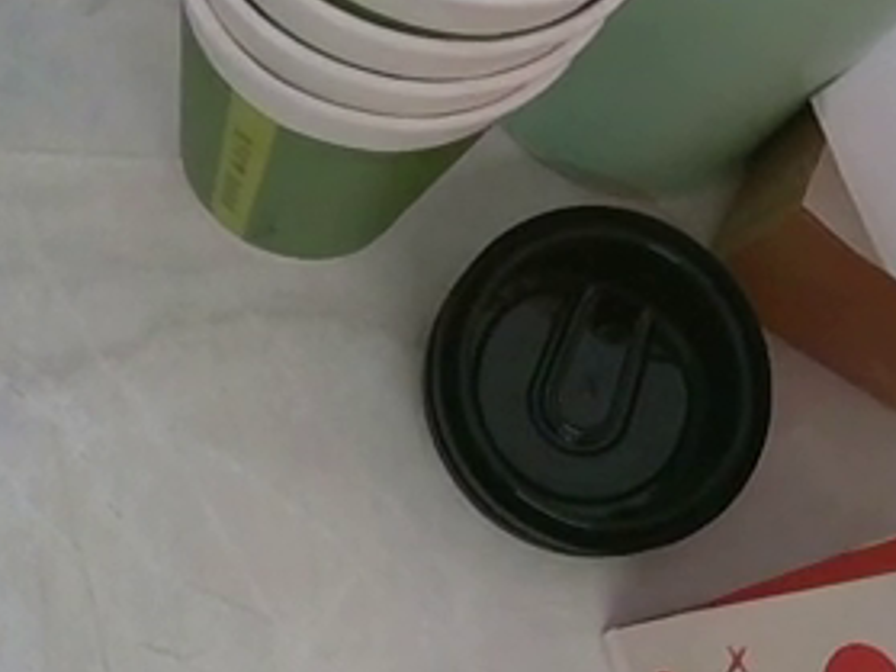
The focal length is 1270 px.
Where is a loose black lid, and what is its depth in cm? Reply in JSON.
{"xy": [598, 377], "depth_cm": 34.0}
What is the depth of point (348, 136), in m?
0.25
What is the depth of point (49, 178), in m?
0.33
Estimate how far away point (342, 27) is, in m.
0.21
